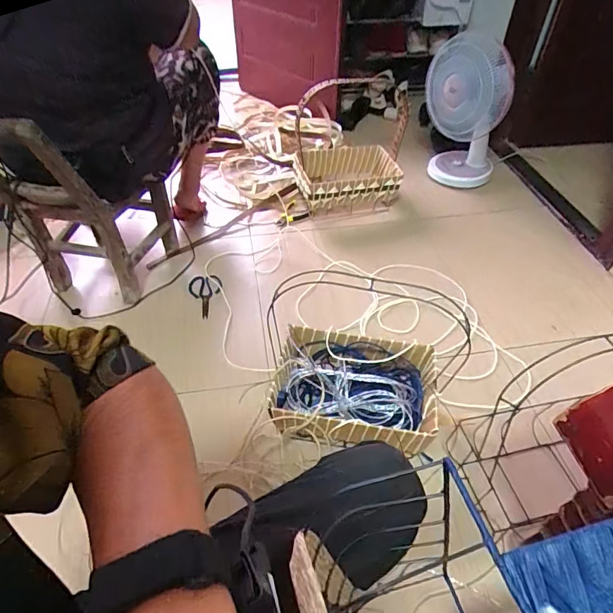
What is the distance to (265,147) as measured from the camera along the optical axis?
192.8 centimetres

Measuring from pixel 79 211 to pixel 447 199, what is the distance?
1.258m

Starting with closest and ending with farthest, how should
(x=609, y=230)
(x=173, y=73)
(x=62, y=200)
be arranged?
(x=62, y=200) → (x=173, y=73) → (x=609, y=230)

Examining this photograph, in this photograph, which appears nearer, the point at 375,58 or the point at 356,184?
the point at 356,184

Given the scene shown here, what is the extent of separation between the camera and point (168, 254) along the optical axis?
141.7 centimetres

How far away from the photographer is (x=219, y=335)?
125.5 cm

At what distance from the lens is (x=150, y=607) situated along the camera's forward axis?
187 mm

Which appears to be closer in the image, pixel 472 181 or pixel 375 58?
pixel 472 181

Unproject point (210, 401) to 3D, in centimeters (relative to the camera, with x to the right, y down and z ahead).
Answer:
(-23.0, 22.8, 105.7)

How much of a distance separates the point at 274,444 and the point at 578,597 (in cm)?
77.4

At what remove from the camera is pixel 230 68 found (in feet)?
7.668

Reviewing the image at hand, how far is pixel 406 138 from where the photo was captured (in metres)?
1.880

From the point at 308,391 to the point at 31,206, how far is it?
818mm

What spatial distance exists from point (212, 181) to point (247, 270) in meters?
0.505

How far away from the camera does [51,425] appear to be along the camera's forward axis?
0.238m

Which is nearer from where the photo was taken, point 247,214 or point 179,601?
point 179,601

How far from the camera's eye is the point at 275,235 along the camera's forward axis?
147.8cm

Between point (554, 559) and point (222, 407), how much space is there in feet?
2.762

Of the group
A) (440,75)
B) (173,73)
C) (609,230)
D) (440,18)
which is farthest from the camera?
(440,18)

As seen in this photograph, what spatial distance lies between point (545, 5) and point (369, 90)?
0.742 metres

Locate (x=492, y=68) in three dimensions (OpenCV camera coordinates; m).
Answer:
(0.599, -0.765, 1.425)

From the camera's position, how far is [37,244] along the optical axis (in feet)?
4.023

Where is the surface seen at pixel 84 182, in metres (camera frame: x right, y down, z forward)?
(-0.505, -0.281, 1.007)
